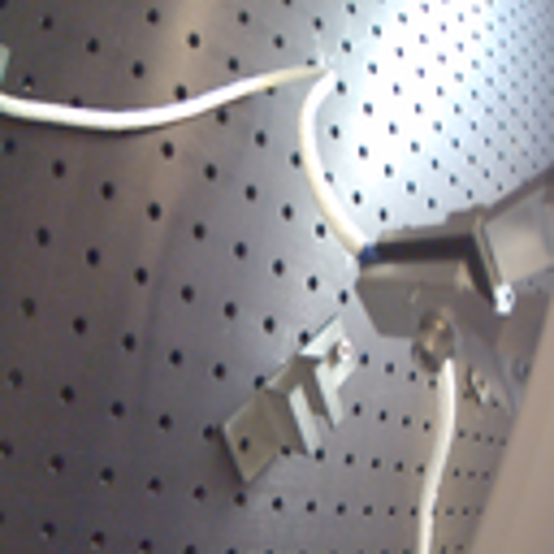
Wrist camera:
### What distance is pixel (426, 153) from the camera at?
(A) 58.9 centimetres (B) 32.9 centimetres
B

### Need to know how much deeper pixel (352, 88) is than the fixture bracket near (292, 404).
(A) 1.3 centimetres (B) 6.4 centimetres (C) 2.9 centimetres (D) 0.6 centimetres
B

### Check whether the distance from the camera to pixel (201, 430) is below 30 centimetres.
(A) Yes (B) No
A

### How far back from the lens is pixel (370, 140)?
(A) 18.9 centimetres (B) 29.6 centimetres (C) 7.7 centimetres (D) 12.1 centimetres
B

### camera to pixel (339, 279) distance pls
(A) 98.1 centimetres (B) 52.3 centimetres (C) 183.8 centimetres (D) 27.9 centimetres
D

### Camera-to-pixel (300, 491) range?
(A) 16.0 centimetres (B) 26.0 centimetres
B

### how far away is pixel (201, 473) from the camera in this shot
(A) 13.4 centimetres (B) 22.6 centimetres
B

